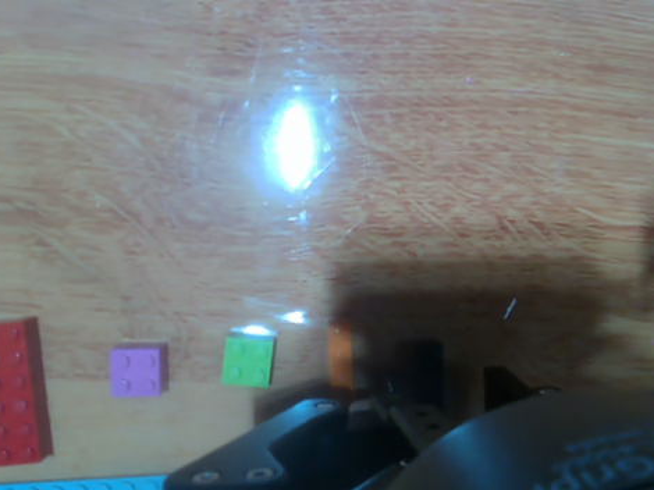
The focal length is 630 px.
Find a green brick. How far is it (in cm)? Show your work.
Pixel: (245, 362)
Edges: (224, 358), (272, 363)
Apparent size = sqrt((272 - 224)^2 + (363 - 358)^2) = 48 px
Real size: about 1.6 cm
Depth = focal length * real size / apparent size = 630 * 1.6 / 48 = 21.0 cm
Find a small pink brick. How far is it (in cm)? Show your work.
Pixel: (139, 359)
Edges: (112, 370), (166, 370)
Apparent size = 166 - 112 = 54 px
Real size: about 1.8 cm
Depth = focal length * real size / apparent size = 630 * 1.8 / 54 = 21.0 cm
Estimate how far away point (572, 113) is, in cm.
22.3
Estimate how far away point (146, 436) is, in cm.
22.2
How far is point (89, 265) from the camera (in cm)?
21.8
